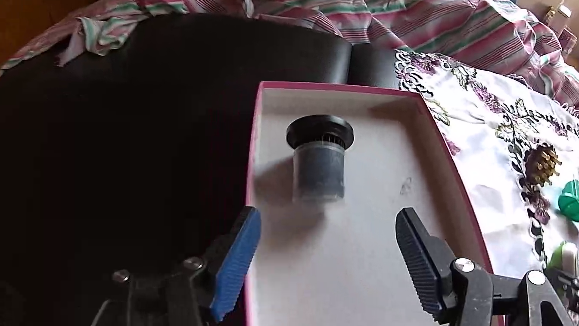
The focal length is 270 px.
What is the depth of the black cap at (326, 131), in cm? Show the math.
Real span ≈ 5.2 cm
Opposite edges: (286, 131), (353, 131)
Apparent span = 353 - 286 = 67 px
Depth = focal length × real span / apparent span = 270 × 5.2 / 67 = 21.0 cm
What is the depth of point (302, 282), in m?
0.178
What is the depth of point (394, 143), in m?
0.284
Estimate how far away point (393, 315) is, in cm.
16.9
